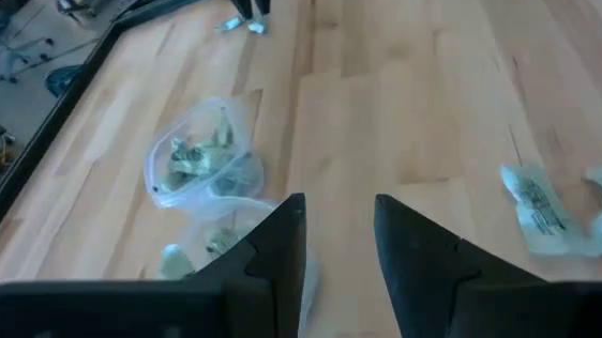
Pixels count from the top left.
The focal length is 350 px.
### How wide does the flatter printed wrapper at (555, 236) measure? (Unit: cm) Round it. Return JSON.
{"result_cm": 3}

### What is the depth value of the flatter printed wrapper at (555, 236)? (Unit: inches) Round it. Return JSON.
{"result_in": 7}

